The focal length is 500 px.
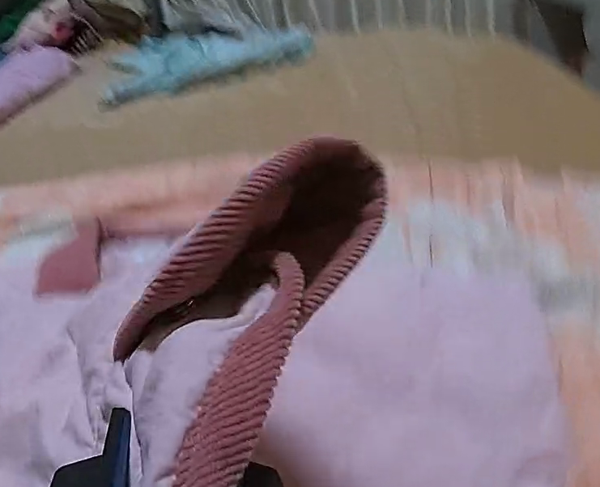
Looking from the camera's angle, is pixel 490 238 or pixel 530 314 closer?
pixel 530 314

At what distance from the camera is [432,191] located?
0.505 meters

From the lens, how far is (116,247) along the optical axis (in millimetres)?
436

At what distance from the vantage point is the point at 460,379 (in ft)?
0.811

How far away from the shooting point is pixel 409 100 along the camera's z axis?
0.816 meters

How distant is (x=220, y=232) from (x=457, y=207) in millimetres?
410

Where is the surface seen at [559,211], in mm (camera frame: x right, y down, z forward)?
(282, -41, 480)

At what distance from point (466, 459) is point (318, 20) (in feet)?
8.395

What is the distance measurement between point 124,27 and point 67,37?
375 mm

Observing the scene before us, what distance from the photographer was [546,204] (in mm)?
494

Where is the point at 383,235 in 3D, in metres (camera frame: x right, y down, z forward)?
(0.077, -0.008, 0.454)

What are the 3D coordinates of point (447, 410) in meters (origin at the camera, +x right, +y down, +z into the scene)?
(0.078, 0.080, 0.233)

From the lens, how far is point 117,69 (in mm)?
1307

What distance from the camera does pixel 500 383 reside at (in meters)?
0.242

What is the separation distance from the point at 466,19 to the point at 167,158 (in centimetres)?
231.1

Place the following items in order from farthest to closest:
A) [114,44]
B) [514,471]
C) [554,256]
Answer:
[114,44] → [554,256] → [514,471]

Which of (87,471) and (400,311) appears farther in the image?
(400,311)

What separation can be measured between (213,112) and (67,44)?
1.334 meters

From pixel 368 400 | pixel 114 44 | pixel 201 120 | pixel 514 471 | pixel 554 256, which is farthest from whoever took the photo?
pixel 114 44

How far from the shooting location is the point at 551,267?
0.395 metres

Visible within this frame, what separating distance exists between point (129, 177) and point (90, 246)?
0.749 ft

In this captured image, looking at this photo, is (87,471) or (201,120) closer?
(87,471)

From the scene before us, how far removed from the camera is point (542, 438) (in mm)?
218
